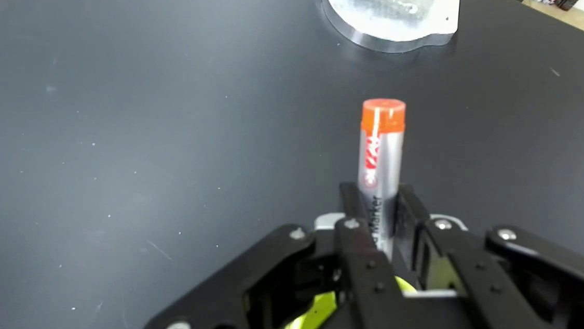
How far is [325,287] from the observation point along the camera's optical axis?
0.124m

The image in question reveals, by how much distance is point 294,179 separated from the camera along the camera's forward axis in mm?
345

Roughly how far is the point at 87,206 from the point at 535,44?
54.5cm

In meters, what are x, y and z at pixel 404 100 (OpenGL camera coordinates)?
(0.122, 0.070, -0.408)

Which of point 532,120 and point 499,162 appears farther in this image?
point 532,120

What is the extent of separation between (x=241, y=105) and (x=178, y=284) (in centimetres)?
17.5

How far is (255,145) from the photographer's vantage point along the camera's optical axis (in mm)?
356

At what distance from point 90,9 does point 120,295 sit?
0.978 ft

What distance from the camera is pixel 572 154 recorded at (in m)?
0.404

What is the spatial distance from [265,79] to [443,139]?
195 millimetres

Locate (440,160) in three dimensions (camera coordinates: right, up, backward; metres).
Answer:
(0.150, 0.004, -0.377)

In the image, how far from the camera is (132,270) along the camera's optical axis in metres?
0.291

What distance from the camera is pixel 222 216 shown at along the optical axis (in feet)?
1.047

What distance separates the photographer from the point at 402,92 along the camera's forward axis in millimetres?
413

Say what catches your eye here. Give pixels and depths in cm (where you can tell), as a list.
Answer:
- marker (381,156): 15.3 cm
- cup (315,316)

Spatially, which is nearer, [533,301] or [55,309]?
[533,301]

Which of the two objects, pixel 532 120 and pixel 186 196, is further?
pixel 532 120

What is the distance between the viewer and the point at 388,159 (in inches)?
6.03
